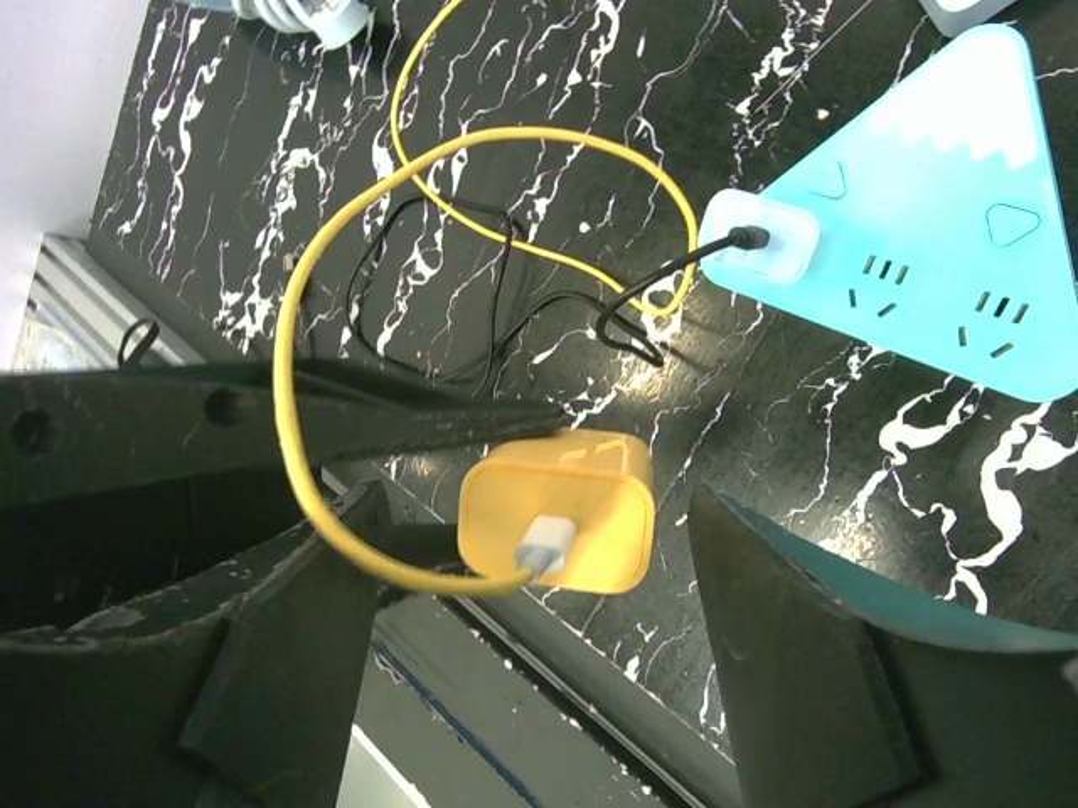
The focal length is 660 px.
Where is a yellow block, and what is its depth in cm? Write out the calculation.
Location: (581, 475)
Opposite edges: (462, 496), (655, 518)
Apparent size = √((655 - 462)² + (518 - 496)²) = 194 px
True size ≈ 4.2 cm
Depth = focal length · true size / apparent size = 660 · 4.2 / 194 = 14.3 cm
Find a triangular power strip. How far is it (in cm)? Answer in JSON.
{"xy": [940, 261], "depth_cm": 24.5}
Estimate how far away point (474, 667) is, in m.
0.399
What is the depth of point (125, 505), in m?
0.140
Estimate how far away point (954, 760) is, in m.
0.056
